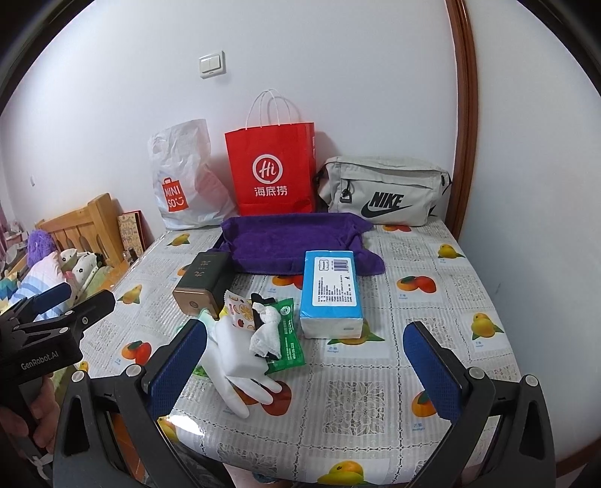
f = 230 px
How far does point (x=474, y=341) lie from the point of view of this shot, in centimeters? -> Roughly 29.1 centimeters.
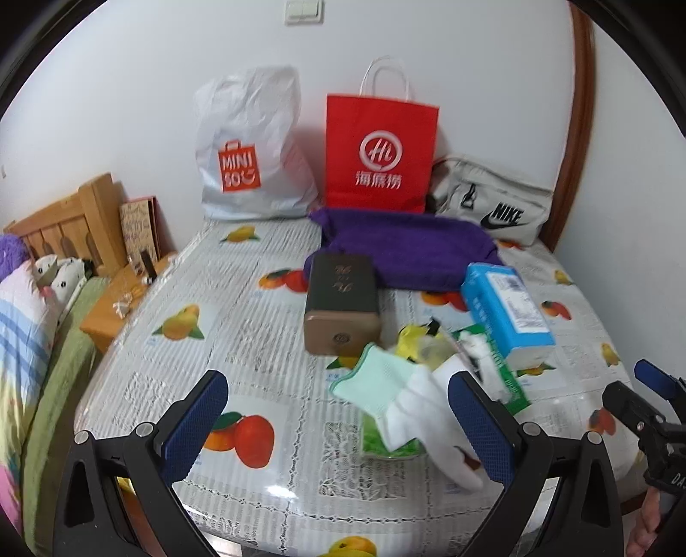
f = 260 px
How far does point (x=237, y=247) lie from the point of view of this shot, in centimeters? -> Roughly 45.6 centimeters.
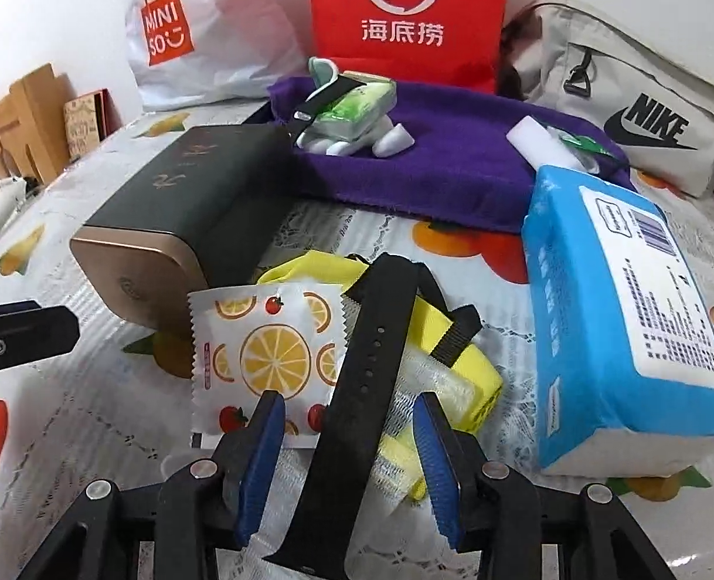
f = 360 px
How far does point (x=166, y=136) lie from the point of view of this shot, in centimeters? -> Roughly 35.1 centimeters.
